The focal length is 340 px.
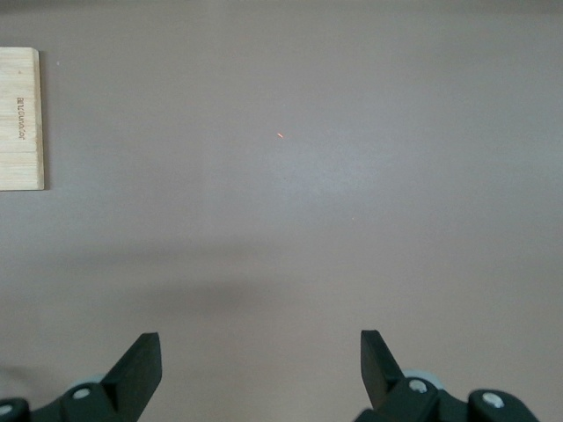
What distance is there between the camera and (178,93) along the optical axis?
23.17 inches

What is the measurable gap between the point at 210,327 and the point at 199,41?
1.649 feet

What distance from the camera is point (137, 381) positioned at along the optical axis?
12.5 centimetres

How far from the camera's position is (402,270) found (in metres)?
0.613

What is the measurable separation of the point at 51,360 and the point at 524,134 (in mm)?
941

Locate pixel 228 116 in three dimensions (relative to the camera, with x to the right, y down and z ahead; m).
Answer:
(-0.096, -0.167, 0.593)

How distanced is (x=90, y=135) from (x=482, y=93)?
2.285 ft

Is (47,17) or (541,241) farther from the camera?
(541,241)

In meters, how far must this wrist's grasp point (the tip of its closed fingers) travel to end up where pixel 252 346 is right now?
0.486

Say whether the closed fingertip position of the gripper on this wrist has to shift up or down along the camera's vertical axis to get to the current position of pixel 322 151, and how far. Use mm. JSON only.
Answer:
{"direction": "up", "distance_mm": 167}

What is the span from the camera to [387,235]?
610mm

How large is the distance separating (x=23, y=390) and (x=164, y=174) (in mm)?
461

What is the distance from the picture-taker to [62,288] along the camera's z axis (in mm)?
597

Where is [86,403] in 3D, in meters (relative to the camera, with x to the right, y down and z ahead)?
(-0.058, 0.056, 0.099)

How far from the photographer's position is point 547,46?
1.978ft

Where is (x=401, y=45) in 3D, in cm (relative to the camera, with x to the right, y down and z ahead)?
(20.8, -29.5, 59.6)

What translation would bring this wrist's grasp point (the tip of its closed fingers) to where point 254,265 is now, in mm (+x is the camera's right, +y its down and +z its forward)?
(-41, 35, 442)

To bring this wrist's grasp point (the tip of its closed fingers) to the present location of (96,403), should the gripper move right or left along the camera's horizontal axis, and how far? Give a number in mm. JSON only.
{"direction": "left", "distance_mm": 44}

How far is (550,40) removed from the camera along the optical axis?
60.3 centimetres

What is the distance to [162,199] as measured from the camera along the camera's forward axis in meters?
0.596

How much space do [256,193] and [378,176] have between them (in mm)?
219

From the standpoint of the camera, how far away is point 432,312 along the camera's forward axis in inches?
24.32

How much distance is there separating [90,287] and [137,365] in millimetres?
560
